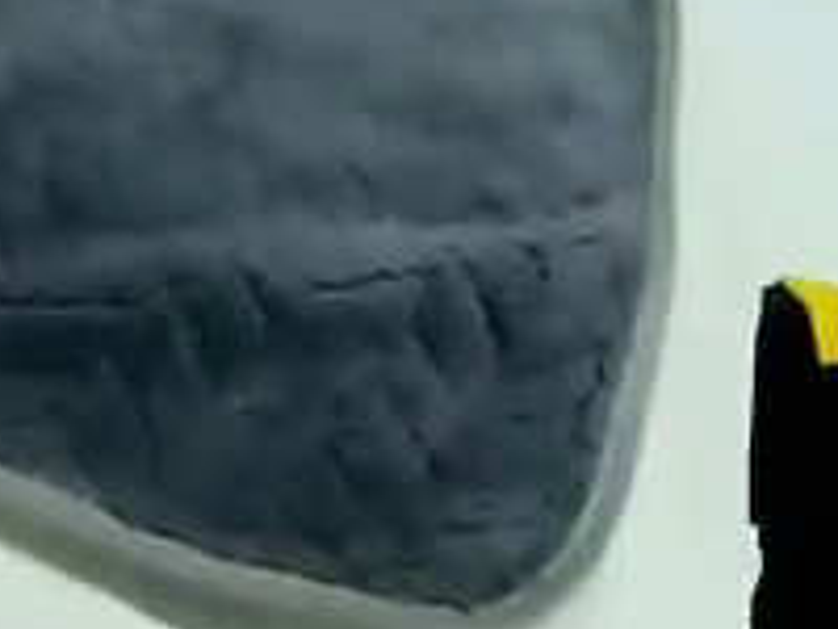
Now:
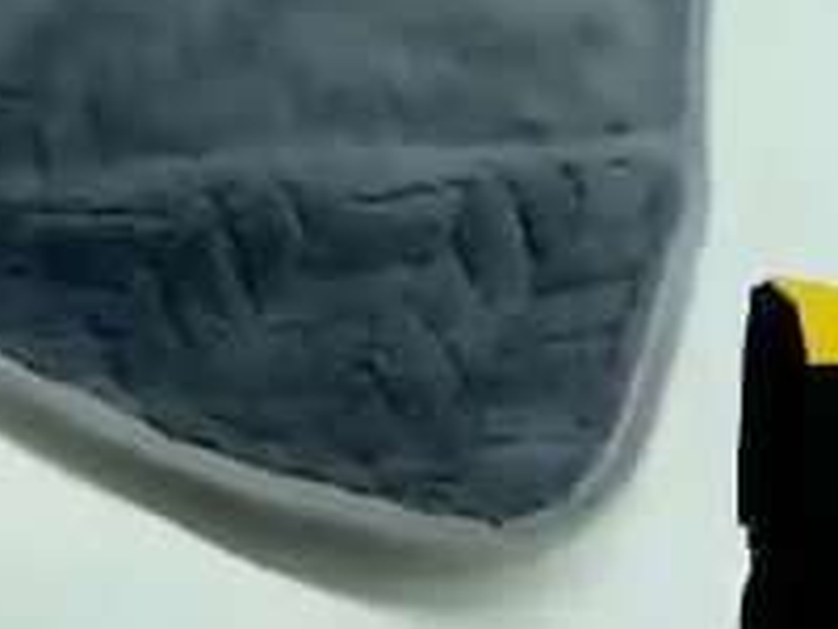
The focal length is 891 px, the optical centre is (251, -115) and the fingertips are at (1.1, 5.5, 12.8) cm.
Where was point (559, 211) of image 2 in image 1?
[523, 294]
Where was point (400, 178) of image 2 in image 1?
[361, 264]
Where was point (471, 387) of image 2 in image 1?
[438, 472]
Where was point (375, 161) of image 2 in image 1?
[338, 244]
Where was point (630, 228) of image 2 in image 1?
[597, 305]
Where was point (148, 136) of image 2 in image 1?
[113, 216]
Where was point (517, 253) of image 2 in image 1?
[481, 338]
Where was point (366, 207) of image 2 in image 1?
[327, 295]
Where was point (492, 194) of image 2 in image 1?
[454, 280]
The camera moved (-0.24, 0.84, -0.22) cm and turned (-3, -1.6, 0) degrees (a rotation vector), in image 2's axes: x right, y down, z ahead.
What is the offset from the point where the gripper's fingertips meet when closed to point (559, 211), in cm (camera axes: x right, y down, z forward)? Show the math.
In image 1: (523, 294)
Lens distortion: too large to triangulate
Estimated depth ≈ 18.3 cm
Right of the camera ≈ 6.9 cm
Down from the camera ≈ 7.4 cm
From the fingertips = (right, down, depth) - fingertips = (6.9, 7.4, 18.3) - (1.1, 5.5, 12.8) = (5.8, 1.9, 5.5) cm
Is that point where the fingertips would close? no
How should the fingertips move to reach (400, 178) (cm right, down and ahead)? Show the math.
In image 1: (361, 264)
Lens distortion: too large to triangulate
Estimated depth ≈ 18.5 cm
Right of the camera ≈ 3.2 cm
Down from the camera ≈ 6.4 cm
From the fingertips = (right, down, depth) - fingertips = (3.2, 6.4, 18.5) - (1.1, 5.5, 12.8) = (2.1, 0.9, 5.7) cm
Is that point where the fingertips would close? no
